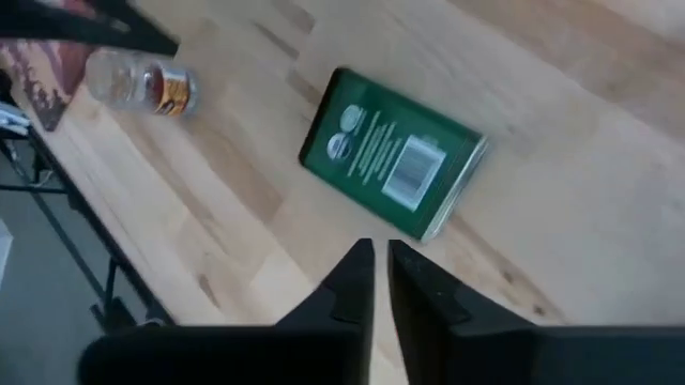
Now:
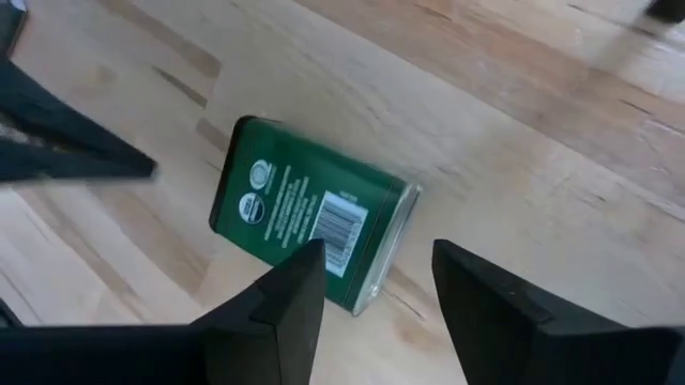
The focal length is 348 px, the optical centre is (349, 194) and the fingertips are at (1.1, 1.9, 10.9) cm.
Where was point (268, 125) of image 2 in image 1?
[361, 76]
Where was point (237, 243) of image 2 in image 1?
[321, 176]
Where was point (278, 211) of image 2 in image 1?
[363, 150]
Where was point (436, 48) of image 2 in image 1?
[522, 18]
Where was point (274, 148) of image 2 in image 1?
[366, 95]
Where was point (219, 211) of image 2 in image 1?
[310, 147]
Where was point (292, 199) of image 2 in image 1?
[378, 141]
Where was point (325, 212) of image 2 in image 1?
[407, 154]
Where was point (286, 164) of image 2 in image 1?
[376, 109]
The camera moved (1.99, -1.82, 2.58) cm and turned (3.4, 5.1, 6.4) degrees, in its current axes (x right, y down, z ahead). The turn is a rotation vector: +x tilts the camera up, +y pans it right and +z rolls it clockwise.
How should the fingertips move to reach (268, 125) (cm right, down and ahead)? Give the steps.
Same point in image 1: (361, 76)
Lens distortion: small
Corrected for the turn = (361, 76) rotated by (-3.4, -5.1, -6.4) degrees = (318, 99)
Parallax in x = 318 - 268 = 50 px
Pixels from centre = 318 - 349 = -31 px
Depth = (focal length * move right - pixels from centre * move ahead) / parallax = (348 * 1.99 - (-31) * 2.58) / 50 = (692.52 - (-79.98)) / 50 = 772.5 / 50 = 15.4 cm
Right of the camera = (x - centre x) * depth / focal length = (268 - 349) * 15.4 / 348 = -3.6 cm
Down from the camera = (y - centre y) * depth / focal length = (125 - 194) * 15.4 / 348 = -3.1 cm
Offset = (right, down, depth) - fingertips = (-3.6, -3.1, 15.4) - (1.1, 1.9, 10.9) = (-4.7, -5.0, 4.5) cm
Between the fingers? no
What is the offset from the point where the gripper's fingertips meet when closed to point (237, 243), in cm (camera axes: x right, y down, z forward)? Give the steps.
Same point in image 1: (321, 176)
Lens distortion: small
Corrected for the turn = (321, 176) rotated by (-3.4, -5.1, -6.4) degrees = (289, 202)
Parallax in x = 289 - 237 = 52 px
Pixels from centre = 289 - 349 = -60 px
Depth = (focal length * move right - pixels from centre * move ahead) / parallax = (348 * 1.99 - (-60) * 2.58) / 52 = (692.52 - (-154.8)) / 52 = 847.32 / 52 = 16.3 cm
Right of the camera = (x - centre x) * depth / focal length = (237 - 349) * 16.3 / 348 = -5.2 cm
Down from the camera = (y - centre y) * depth / focal length = (243 - 194) * 16.3 / 348 = 2.3 cm
Offset = (right, down, depth) - fingertips = (-5.2, 2.3, 16.3) - (1.1, 1.9, 10.9) = (-6.3, 0.4, 5.4) cm
Between the fingers? no
